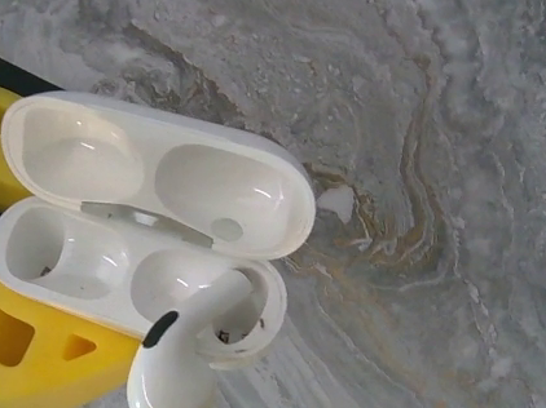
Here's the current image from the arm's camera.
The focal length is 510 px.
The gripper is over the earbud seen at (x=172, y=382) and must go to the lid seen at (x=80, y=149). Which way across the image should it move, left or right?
left

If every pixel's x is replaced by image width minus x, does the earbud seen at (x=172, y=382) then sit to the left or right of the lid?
left

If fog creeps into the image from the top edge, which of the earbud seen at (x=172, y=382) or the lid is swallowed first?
the lid

